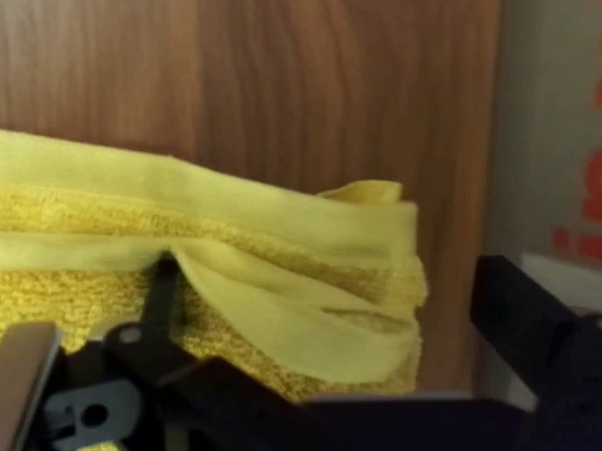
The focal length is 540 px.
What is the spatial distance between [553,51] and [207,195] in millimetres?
114

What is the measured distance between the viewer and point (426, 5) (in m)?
0.170

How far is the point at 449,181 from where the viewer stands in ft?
0.603

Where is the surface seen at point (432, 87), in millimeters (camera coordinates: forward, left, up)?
(176, -41, 44)

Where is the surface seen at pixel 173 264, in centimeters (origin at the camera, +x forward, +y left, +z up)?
(14.6, 3.5, -1.1)

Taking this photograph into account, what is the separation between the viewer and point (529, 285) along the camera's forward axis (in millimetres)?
144

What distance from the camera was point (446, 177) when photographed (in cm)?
18.3

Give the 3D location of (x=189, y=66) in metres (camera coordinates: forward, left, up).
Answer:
(0.157, 0.033, 0.048)

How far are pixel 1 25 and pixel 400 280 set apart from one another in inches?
5.47

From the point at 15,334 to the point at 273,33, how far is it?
0.110 metres

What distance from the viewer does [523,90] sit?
0.179m

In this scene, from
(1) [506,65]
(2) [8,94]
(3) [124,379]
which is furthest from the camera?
(1) [506,65]

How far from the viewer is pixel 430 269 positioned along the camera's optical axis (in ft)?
0.620

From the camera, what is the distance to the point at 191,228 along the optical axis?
157mm

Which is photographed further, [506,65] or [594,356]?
[506,65]

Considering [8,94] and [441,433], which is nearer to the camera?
[441,433]

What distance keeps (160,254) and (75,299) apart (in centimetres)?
2.7

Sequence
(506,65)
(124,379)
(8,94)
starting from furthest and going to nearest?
(506,65)
(8,94)
(124,379)

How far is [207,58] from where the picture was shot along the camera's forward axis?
6.23 inches

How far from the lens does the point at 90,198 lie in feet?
0.493

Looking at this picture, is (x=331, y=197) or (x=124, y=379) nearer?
(x=124, y=379)

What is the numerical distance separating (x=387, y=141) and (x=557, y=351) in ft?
0.255

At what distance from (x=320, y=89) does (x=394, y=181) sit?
3.9cm
